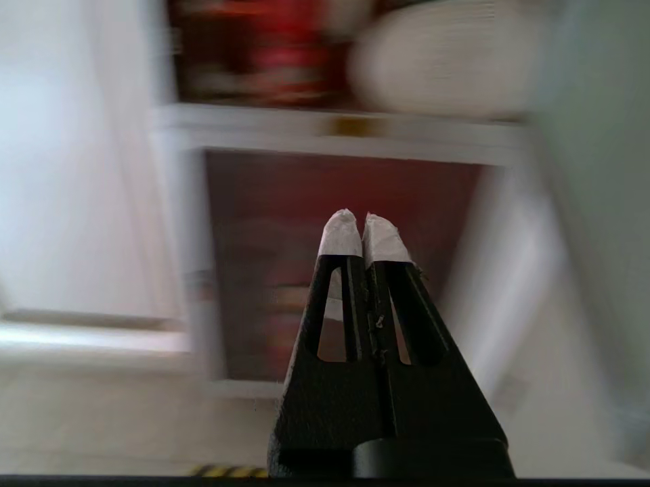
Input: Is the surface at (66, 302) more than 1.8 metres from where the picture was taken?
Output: No
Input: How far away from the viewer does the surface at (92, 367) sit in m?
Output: 1.41 metres
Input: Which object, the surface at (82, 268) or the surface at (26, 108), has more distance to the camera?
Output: The surface at (82, 268)
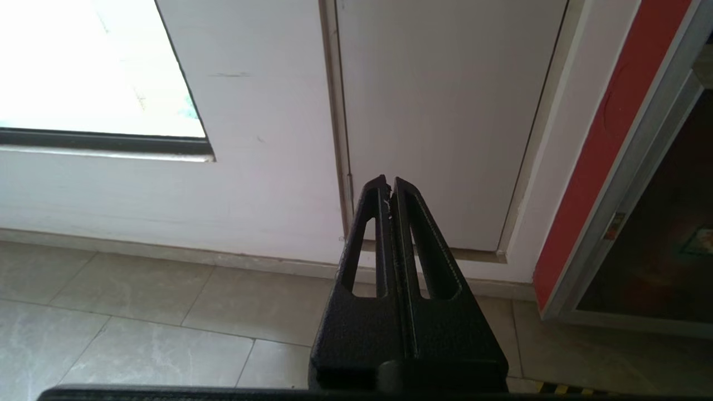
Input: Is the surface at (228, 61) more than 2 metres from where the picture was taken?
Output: No
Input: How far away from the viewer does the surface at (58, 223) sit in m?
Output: 1.57 metres
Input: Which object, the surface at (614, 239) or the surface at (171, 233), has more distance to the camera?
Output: The surface at (171, 233)
